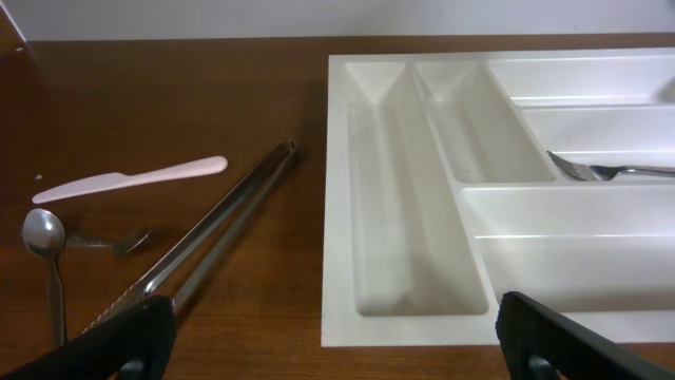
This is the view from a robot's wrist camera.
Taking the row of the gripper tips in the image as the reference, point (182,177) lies above it.
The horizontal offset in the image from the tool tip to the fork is 23 cm to the right.
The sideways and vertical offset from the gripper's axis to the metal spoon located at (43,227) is 23 cm to the left and 7 cm down.
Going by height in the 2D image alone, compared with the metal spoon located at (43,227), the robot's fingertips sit lower.
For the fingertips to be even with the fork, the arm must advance 23 cm.
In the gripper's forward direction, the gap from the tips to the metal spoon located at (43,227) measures 16 cm.
